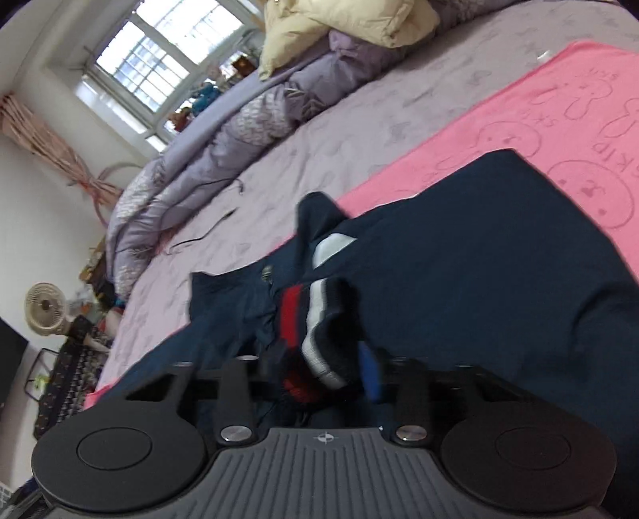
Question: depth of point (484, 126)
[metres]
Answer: approx. 0.24 m

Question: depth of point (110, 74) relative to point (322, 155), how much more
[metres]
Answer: approx. 1.48 m

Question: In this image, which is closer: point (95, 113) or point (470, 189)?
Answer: point (470, 189)

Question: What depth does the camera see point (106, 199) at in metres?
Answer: approx. 1.93 m

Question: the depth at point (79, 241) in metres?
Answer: approx. 1.82 m

